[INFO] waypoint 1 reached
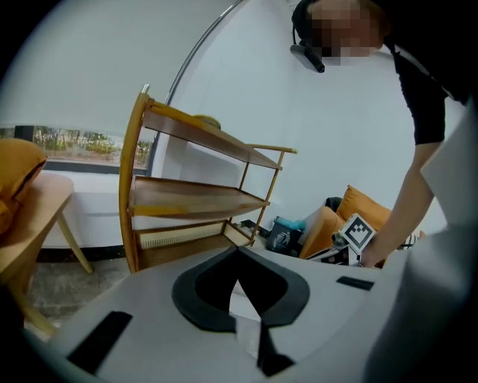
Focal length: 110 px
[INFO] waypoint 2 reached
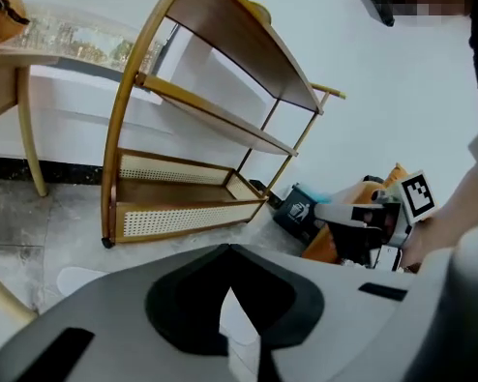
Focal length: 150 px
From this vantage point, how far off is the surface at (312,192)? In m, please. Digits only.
0.93
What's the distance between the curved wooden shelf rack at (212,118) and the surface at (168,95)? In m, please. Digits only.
0.10
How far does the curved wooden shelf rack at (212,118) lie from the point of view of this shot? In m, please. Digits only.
0.27
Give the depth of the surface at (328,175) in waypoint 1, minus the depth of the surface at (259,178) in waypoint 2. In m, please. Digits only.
-0.39
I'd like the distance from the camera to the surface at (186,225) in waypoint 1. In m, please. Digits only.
0.62
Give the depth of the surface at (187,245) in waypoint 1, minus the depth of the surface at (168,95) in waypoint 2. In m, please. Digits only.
0.44
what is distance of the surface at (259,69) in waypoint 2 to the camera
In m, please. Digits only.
0.40
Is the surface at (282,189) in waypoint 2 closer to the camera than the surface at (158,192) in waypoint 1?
No
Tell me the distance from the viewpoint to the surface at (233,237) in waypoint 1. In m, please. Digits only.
0.82
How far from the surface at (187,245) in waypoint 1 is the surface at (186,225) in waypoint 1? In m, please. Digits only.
0.14
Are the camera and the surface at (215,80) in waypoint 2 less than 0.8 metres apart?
Yes
